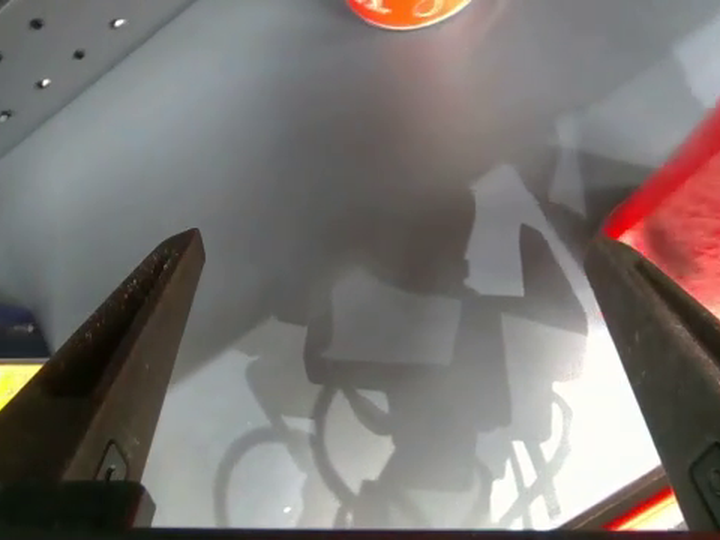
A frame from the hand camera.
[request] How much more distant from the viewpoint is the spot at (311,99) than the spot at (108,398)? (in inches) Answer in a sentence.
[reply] The front-to-back separation from the spot at (108,398) back to the spot at (311,99) is 5.5 inches.
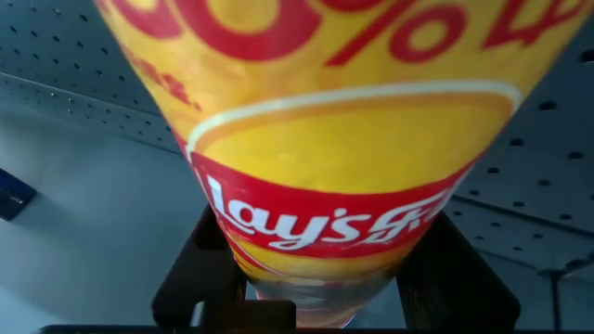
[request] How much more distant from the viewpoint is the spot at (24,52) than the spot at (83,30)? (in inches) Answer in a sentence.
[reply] The front-to-back separation from the spot at (83,30) back to the spot at (24,52) is 3.0 inches.
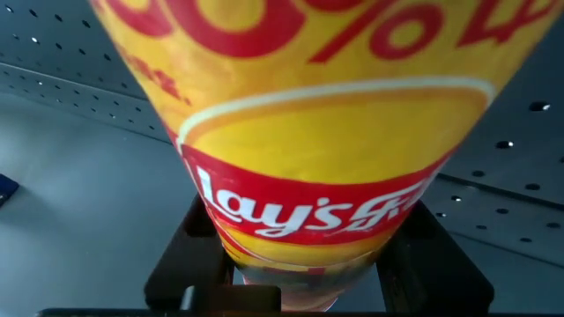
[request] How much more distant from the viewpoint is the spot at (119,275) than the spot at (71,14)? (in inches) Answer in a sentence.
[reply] The front-to-back separation from the spot at (71,14) back to the spot at (119,275) is 1.5 inches.
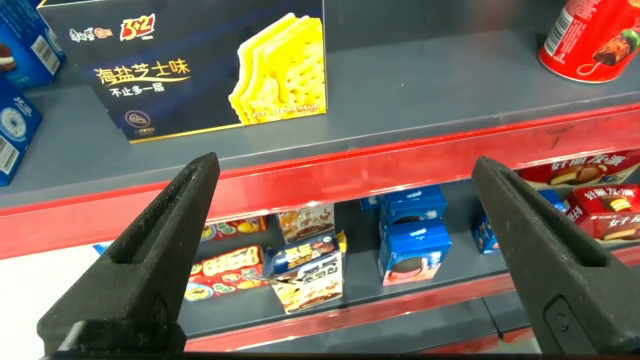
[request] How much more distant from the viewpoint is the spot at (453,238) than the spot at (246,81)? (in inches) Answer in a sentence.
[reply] The front-to-back separation from the spot at (246,81) back to the spot at (453,238) is 15.6 inches.
